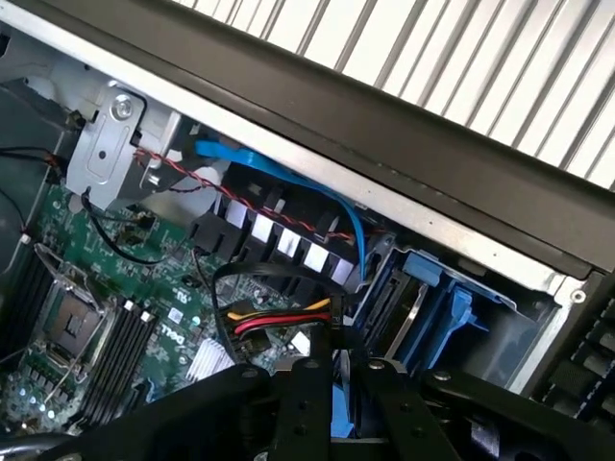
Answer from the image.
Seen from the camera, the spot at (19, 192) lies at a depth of 36 centimetres.
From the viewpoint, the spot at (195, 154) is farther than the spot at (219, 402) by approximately 13 centimetres.
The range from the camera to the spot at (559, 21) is 30 centimetres.
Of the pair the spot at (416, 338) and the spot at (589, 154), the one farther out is the spot at (589, 154).
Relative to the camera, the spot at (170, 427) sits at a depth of 8 centimetres.
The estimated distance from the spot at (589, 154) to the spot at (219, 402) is 34 centimetres.
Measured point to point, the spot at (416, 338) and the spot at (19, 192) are 39 centimetres apart.
